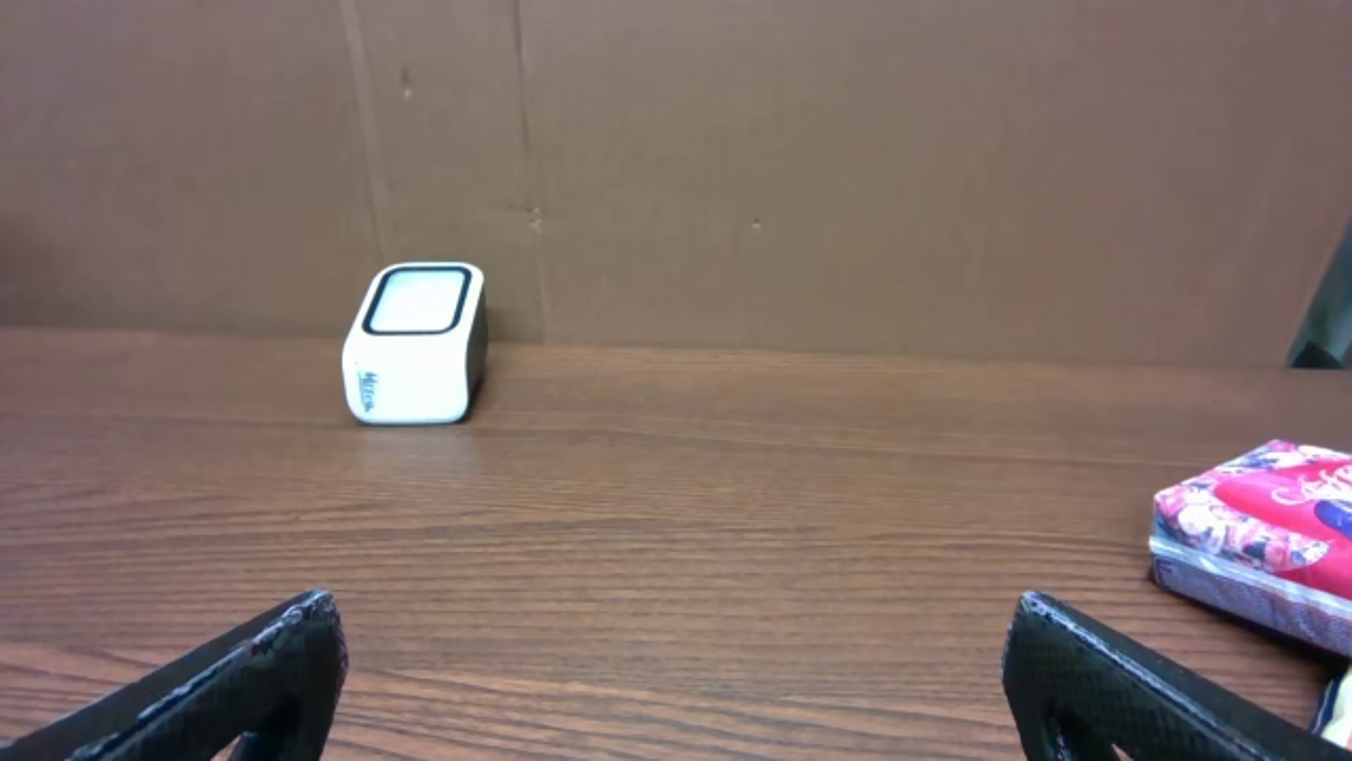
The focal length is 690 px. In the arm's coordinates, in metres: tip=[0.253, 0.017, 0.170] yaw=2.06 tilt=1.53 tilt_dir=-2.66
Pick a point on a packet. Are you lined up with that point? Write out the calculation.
Packet: at (1262, 537)
Where the gripper would land, going straight down: below the image
Gap right in the image ≈ 0.268 m
Gap up in the image ≈ 0.175 m
Image right, in the arm's axes = (cos(yaw), sin(yaw)) = (cos(2.06), sin(2.06)) = (-0.470, 0.883)
Image up, in the arm's axes = (-sin(yaw), cos(yaw)) = (-0.883, -0.470)
Move = gap right × image right + gap up × image up = 0.268 × (-0.470, 0.883) + 0.175 × (-0.883, -0.470) = (-0.280, 0.154) m
New position = tip + move = (0.253, 0.017) + (-0.280, 0.154) = (-0.027, 0.171) m
Distance to move = √((-0.280)² + 0.154²) = 0.320 m
Lined up (within 0.02 m)? 0.320 ≥ 0.02, so no
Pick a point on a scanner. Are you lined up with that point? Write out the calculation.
Scanner: at (415, 345)
Where the gripper would land, going straight down: below the image
Gap right in the image ≈ -0.183 m
Gap up in the image ≈ 0.377 m
Image right, in the arm's axes = (cos(yaw), sin(yaw)) = (cos(2.06), sin(2.06)) = (-0.470, 0.883)
Image up, in the arm's axes = (-sin(yaw), cos(yaw)) = (-0.883, -0.470)
Move = gap right × image right + gap up × image up = -0.183 × (-0.470, 0.883) + 0.377 × (-0.883, -0.470) = (-0.247, -0.339) m
New position = tip + move = (0.253, 0.017) + (-0.247, -0.339) = (0.006, -0.322) m
Distance to move = √((-0.247)² + (-0.339)²) = 0.419 m
Lined up (within 0.02 m)? 0.419 ≥ 0.02, so no
